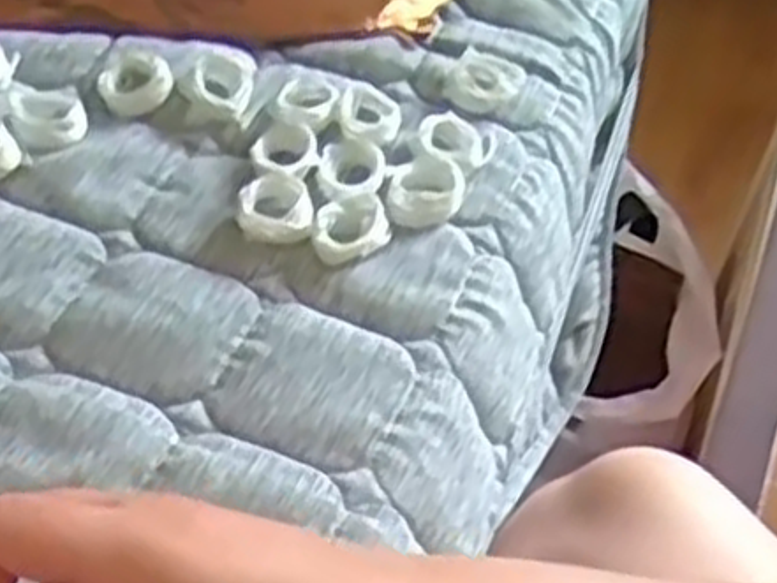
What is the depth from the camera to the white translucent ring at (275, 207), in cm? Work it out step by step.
Opposite edges: (236, 211), (314, 211)
True size across the line of sight ≈ 3.1 cm
Apparent size = 314 − 236 = 78 px
Focal length ≈ 1240 px
Depth = focal length × true size / apparent size = 1240 × 3.1 / 78 = 49.3 cm
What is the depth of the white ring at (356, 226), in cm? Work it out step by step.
Opposite edges: (311, 243), (387, 218)
True size across the line of sight ≈ 3.1 cm
Apparent size = √((387 − 311)² + (243 − 218)²) = 80 px
Depth = focal length × true size / apparent size = 1240 × 3.1 / 80 = 48.0 cm
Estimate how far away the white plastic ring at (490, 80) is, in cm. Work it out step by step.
Opposite edges: (450, 70), (518, 97)
True size across the line of sight ≈ 3.2 cm
Apparent size = √((518 − 450)² + (97 − 70)²) = 73 px
Depth = focal length × true size / apparent size = 1240 × 3.2 / 73 = 54.4 cm
